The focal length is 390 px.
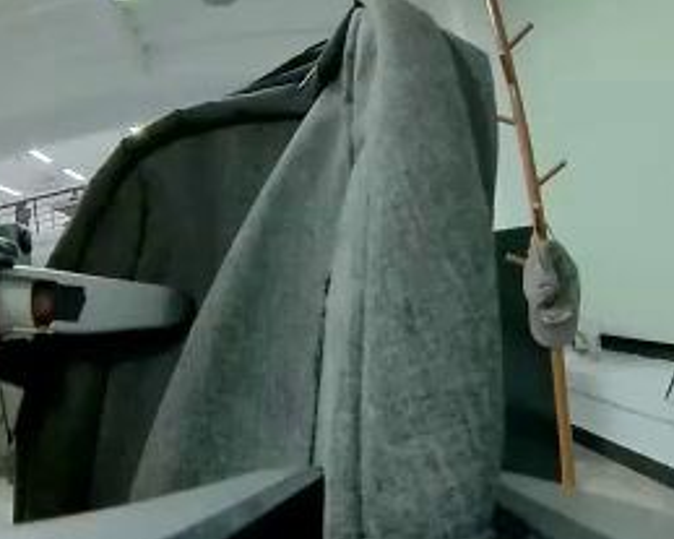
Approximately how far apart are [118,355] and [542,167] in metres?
2.047

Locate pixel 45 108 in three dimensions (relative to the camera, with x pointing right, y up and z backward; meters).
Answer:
(-2.464, 1.338, -2.861)

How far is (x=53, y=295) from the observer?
187 mm

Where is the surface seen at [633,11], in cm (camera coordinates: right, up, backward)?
(108.5, 100.0, -108.4)

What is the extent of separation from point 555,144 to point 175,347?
6.457ft

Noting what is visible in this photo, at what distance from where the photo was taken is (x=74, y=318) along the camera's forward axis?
18.9cm

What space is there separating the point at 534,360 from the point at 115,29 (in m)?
3.085

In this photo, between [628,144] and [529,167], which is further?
[628,144]

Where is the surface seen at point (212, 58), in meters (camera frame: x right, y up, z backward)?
(-1.021, 1.665, -2.915)

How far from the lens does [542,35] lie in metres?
1.596

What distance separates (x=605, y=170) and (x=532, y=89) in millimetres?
632

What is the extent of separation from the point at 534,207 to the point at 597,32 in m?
1.100

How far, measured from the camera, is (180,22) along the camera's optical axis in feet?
7.993

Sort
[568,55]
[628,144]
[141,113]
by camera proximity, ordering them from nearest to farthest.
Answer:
[628,144] → [568,55] → [141,113]

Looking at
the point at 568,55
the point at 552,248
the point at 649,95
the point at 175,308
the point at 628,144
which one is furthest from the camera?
the point at 568,55

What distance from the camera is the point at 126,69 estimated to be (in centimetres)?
273.0

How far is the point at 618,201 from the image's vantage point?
4.494 feet

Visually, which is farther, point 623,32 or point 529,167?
point 623,32

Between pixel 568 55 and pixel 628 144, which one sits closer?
pixel 628 144

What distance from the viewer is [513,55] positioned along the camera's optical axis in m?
1.838

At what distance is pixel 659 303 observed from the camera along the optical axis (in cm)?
122.4

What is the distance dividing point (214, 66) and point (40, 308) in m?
3.343

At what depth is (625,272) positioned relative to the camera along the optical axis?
1.383 meters
